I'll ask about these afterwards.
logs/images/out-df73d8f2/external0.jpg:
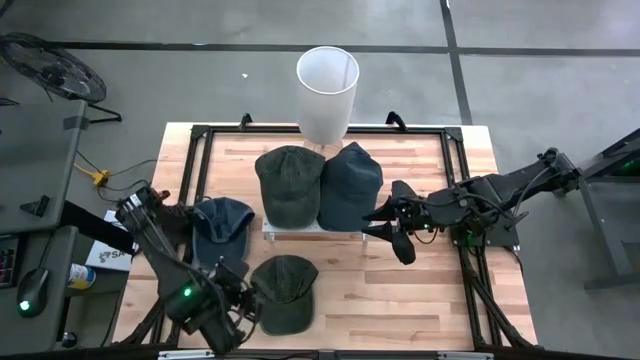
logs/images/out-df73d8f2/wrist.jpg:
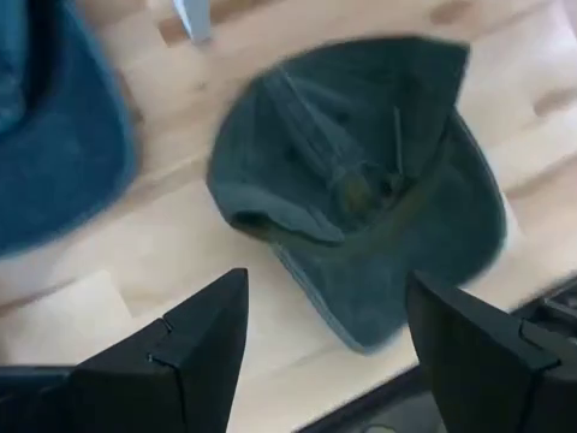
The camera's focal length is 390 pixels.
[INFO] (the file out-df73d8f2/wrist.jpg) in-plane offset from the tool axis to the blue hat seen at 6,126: Left 0.206 m; up 0.025 m.
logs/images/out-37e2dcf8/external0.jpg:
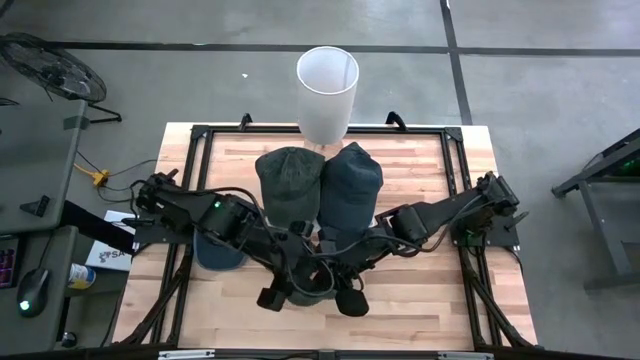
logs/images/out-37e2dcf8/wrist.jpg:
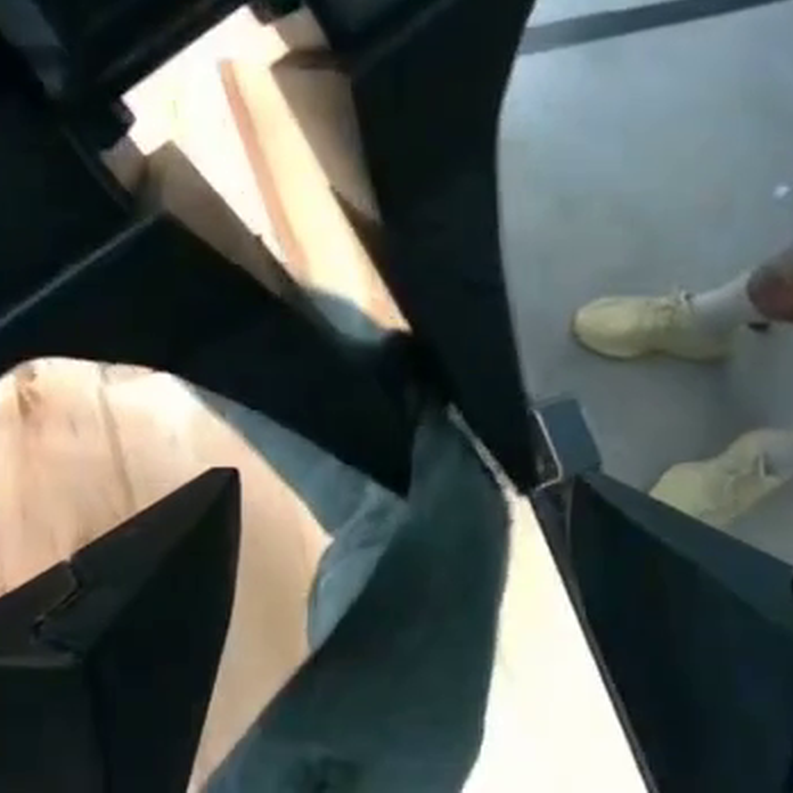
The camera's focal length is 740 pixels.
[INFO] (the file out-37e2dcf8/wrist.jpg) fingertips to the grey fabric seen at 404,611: Left 0.001 m; down 0.007 m; back 0.012 m.
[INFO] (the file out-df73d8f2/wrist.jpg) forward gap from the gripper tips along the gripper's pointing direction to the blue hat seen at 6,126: 0.174 m.
